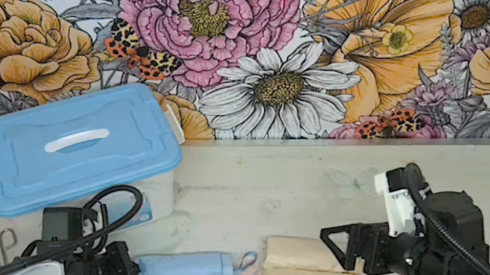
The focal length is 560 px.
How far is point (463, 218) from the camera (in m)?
0.64
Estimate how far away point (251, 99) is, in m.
1.20
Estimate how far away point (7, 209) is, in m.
0.89
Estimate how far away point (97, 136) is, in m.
1.00
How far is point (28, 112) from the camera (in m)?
1.06
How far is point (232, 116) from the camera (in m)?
1.23
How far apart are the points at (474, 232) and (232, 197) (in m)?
0.57
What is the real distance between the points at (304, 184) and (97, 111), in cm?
44.8
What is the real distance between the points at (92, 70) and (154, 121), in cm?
21.0
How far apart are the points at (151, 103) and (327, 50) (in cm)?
36.2
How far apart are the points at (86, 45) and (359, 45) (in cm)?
53.7
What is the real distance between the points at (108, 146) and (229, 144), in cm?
36.3
